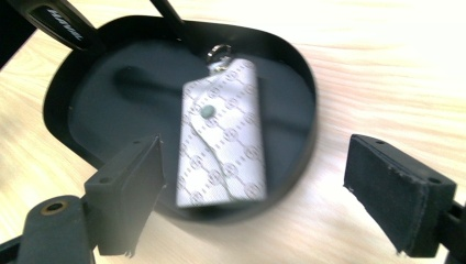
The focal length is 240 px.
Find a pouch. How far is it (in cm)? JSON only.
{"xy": [255, 165], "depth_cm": 14.6}
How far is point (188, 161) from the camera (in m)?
0.17
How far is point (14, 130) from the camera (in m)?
0.30
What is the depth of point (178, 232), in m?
0.17
